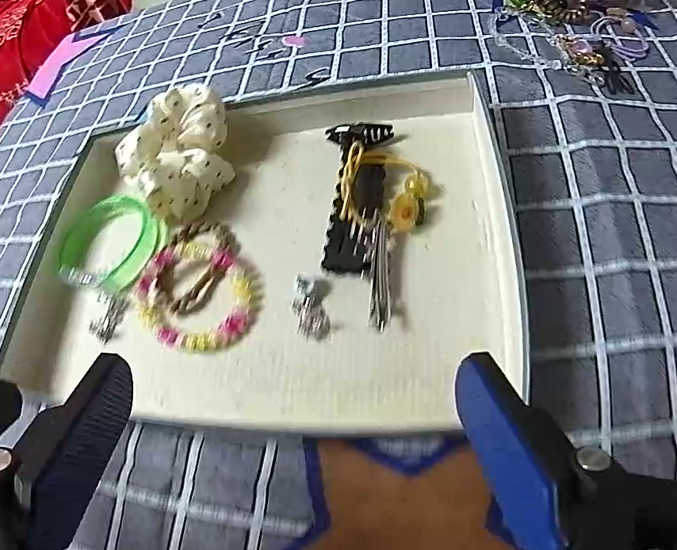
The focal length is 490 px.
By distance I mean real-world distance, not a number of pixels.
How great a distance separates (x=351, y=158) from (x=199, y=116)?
10.5cm

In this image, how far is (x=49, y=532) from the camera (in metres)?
0.069

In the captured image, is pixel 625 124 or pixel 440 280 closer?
pixel 440 280

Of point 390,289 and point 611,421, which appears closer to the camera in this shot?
point 611,421

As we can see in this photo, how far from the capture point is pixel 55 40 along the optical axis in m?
0.936

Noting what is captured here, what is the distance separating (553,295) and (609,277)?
0.033 m

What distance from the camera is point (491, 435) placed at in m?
0.102

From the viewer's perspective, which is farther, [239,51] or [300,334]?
[239,51]

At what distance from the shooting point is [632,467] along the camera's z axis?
17.7cm

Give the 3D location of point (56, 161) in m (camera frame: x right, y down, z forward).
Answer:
(-0.261, -0.103, 0.390)

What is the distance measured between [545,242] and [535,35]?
0.640ft

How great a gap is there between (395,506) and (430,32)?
1.116ft

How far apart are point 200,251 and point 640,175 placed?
0.874 feet

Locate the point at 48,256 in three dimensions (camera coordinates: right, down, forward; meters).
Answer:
(-0.196, -0.010, 0.290)

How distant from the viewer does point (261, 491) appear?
21.2 cm

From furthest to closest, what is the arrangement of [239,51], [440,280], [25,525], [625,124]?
[239,51] → [625,124] → [440,280] → [25,525]

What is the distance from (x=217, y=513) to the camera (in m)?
0.210

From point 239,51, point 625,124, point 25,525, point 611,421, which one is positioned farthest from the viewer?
point 239,51

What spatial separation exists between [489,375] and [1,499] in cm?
10.8

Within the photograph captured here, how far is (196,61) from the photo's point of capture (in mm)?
411

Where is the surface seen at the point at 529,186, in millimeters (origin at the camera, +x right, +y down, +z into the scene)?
(111, -49, 263)

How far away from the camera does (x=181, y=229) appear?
0.969ft

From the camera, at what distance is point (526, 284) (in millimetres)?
235
